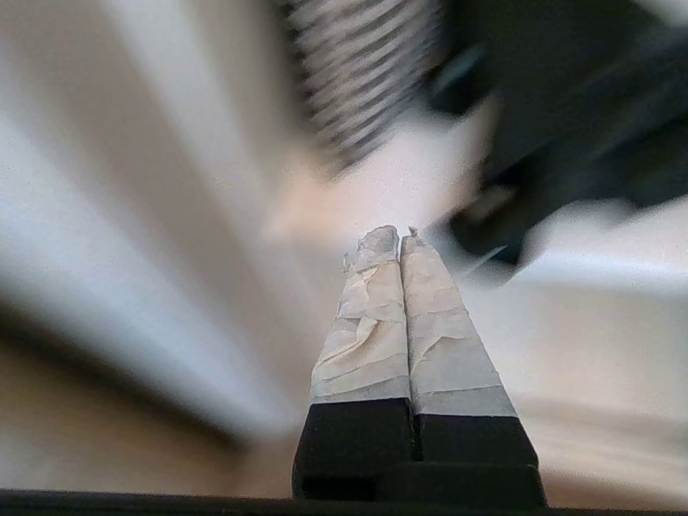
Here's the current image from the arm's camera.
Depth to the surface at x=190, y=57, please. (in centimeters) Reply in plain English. In this image, the depth of the surface at x=190, y=57 is roughly 31.1 cm.
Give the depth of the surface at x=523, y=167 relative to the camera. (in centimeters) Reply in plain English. The depth of the surface at x=523, y=167 is 40.5 cm.
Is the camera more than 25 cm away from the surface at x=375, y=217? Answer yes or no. yes
